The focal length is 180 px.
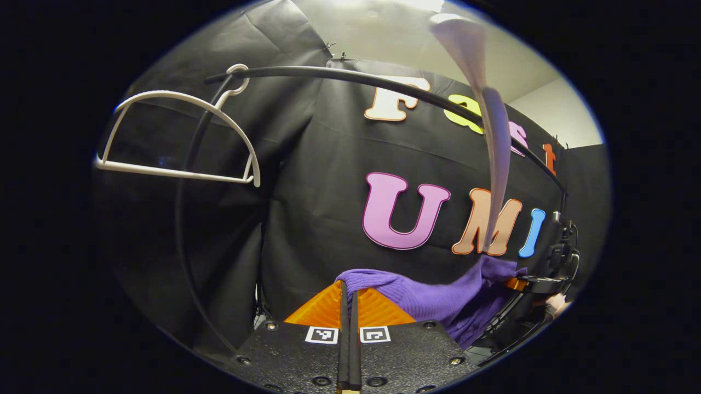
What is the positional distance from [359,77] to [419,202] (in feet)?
1.66

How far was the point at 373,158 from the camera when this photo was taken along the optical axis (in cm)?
59.3

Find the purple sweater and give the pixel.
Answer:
[432,293]

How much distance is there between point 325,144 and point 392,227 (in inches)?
15.99

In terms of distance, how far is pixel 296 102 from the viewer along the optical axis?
0.51m

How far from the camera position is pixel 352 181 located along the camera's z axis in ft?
1.94

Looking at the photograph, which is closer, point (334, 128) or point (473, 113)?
point (473, 113)

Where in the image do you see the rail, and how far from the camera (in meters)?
[354,76], 0.153 meters

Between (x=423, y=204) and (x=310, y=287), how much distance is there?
535 mm

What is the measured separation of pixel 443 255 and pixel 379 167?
44.5cm

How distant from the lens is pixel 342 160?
60.0 centimetres

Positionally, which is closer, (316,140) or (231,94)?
(231,94)

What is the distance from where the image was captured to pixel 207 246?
340 mm

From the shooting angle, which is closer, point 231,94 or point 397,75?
point 231,94

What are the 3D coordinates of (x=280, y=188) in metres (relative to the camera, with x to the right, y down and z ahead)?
(-0.236, -0.046, 0.555)

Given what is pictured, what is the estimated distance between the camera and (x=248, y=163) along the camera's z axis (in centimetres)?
26.7

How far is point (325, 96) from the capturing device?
609mm

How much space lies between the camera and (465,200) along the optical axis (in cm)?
54.7

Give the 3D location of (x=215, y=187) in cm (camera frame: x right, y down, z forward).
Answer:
(-32.6, -3.6, 33.1)
